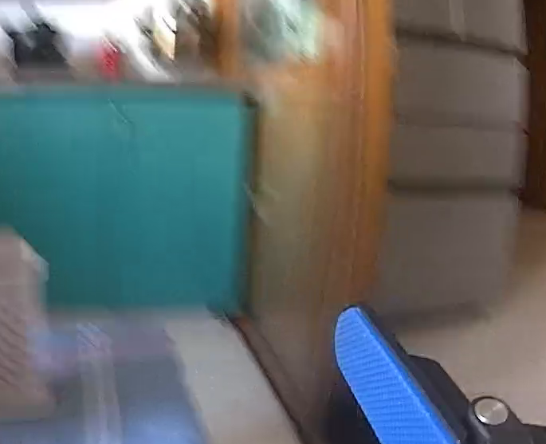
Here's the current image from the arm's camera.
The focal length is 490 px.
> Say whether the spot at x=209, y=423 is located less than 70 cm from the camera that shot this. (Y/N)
N.
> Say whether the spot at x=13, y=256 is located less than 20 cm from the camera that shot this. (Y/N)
N.
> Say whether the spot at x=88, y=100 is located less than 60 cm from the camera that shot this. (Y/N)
N.
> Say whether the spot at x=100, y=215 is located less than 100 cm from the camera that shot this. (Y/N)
N.
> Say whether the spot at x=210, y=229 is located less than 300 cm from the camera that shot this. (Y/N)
Y.
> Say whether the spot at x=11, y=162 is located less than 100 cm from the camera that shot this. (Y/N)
N.
